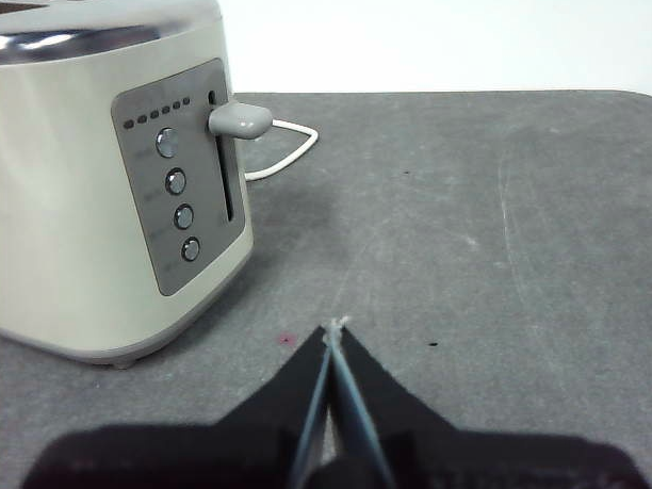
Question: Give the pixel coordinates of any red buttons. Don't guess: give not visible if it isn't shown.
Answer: not visible

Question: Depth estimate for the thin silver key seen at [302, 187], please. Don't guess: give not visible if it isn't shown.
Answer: not visible

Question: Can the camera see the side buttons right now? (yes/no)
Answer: yes

